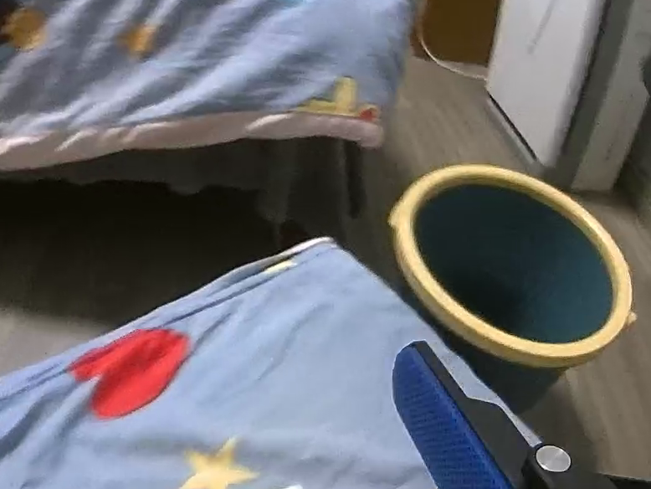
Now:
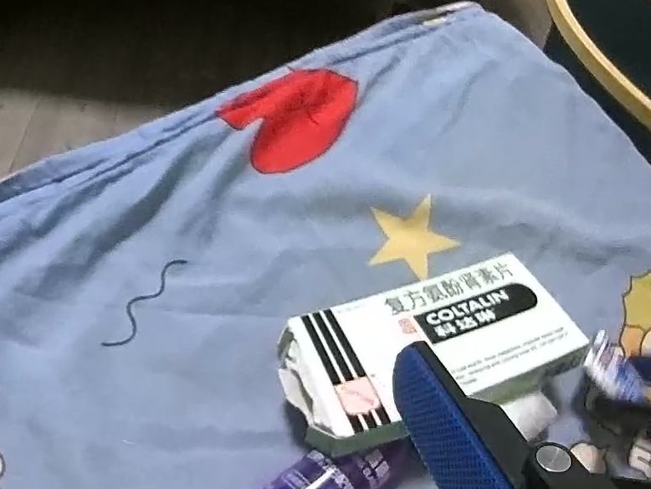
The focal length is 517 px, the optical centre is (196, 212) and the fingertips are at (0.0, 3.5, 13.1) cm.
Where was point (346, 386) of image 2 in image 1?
out of view
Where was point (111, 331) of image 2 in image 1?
out of view
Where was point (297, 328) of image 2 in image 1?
out of view
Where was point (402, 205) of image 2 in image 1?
[210, 446]
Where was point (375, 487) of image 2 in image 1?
out of view
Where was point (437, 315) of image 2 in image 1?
out of view
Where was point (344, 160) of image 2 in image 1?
[168, 407]
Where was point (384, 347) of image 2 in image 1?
out of view
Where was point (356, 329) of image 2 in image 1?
out of view
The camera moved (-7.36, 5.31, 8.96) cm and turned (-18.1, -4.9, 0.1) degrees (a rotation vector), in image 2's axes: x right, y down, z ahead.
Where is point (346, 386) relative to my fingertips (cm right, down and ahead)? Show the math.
Match in image 1: out of view, so can't triangulate
Depth: about 18.4 cm
Right of the camera: about 5.7 cm
Down from the camera: about 6.6 cm
From the fingertips = (right, down, depth) - fingertips = (5.7, 6.6, 18.4) - (0.0, 3.5, 13.1) = (5.7, 3.1, 5.3) cm
Between the fingers? no
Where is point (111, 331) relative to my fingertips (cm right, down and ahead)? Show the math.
Match in image 1: out of view, so can't triangulate
Depth: about 24.5 cm
Right of the camera: about -4.1 cm
Down from the camera: about 5.8 cm
From the fingertips = (right, down, depth) - fingertips = (-4.1, 5.8, 24.5) - (0.0, 3.5, 13.1) = (-4.1, 2.3, 11.4) cm
Between the fingers? no
